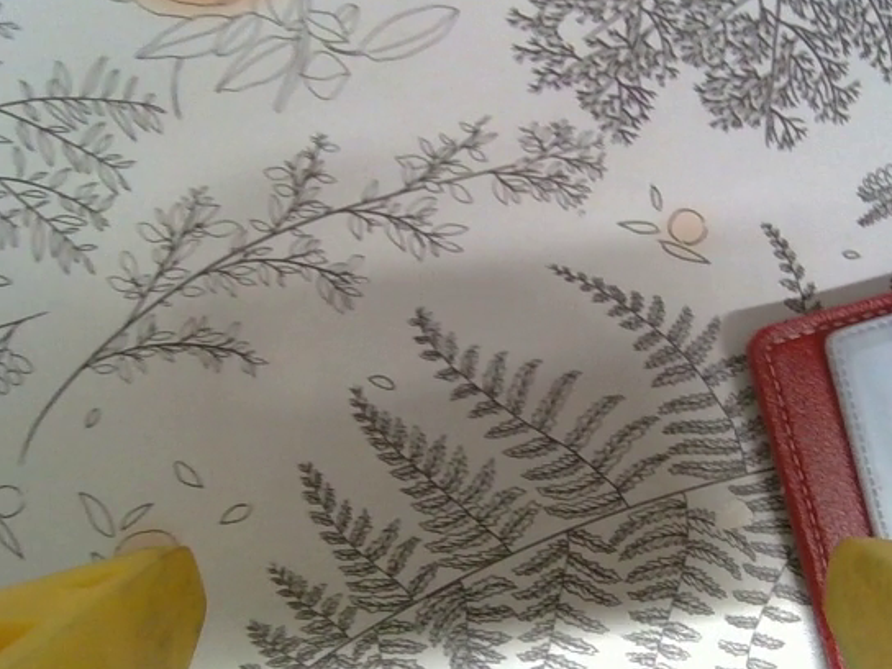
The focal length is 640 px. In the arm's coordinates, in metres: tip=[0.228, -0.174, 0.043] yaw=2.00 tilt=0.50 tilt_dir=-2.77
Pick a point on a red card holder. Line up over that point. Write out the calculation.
Red card holder: pixel (787, 351)
Spot straight below the gripper: (510, 518)
Gap right in the picture ≈ 0.054 m
Gap up in the picture ≈ 0.031 m
Picture right, in the arm's axes = (cos(yaw), sin(yaw)) = (cos(2.00), sin(2.00)) = (-0.416, 0.909)
Picture up, in the arm's axes = (-sin(yaw), cos(yaw)) = (-0.909, -0.416)
Move = gap right × picture right + gap up × picture up = 0.054 × (-0.416, 0.909) + 0.031 × (-0.909, -0.416) = (-0.051, 0.036) m
New position = tip + move = (0.228, -0.174) + (-0.051, 0.036) = (0.177, -0.138) m
Length of the move = √((-0.051)² + 0.036²) = 0.062 m
Lined up already (within 0.02 m)? 0.062 ≥ 0.02, so no
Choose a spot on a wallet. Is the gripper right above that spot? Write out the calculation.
Wallet: pixel (889, 394)
Spot straight below the gripper: (510, 518)
Gap right in the picture ≈ 0.072 m
Gap up in the picture ≈ 0.023 m
Picture right, in the arm's axes = (cos(yaw), sin(yaw)) = (cos(2.00), sin(2.00)) = (-0.416, 0.909)
Picture up, in the arm's axes = (-sin(yaw), cos(yaw)) = (-0.909, -0.416)
Move = gap right × picture right + gap up × picture up = 0.072 × (-0.416, 0.909) + 0.023 × (-0.909, -0.416) = (-0.051, 0.056) m
New position = tip + move = (0.228, -0.174) + (-0.051, 0.056) = (0.177, -0.118) m
Length of the move = √((-0.051)² + 0.056²) = 0.076 m
Lined up (within 0.02 m)? 0.076 ≥ 0.02, so no
